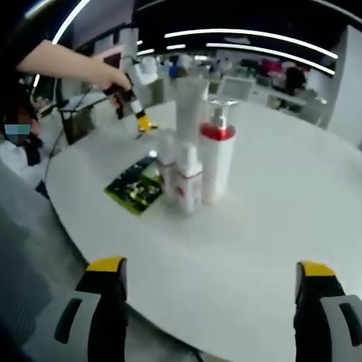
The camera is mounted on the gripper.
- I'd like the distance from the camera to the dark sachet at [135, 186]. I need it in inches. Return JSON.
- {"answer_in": 11.8}
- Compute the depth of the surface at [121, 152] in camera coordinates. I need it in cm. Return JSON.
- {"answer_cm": 41.8}
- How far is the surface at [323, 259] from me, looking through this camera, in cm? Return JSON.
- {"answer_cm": 15.4}
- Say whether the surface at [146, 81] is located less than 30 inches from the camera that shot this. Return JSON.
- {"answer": true}
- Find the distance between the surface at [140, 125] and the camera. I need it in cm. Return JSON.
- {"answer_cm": 39.9}
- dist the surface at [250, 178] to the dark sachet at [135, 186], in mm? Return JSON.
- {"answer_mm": 235}
